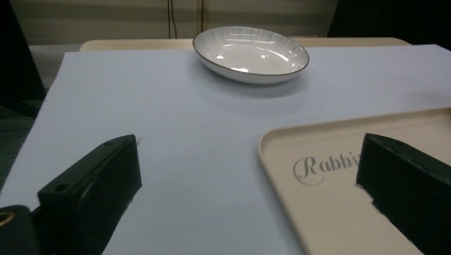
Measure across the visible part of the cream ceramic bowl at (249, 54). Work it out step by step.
True size: about 17.3 cm
Edges: (195, 49), (307, 61)
Size in pixels = sqrt((307 - 195)^2 + (61 - 49)^2) = 113 px
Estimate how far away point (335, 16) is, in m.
1.290
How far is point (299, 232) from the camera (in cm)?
17.2
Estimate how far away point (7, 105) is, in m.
1.040
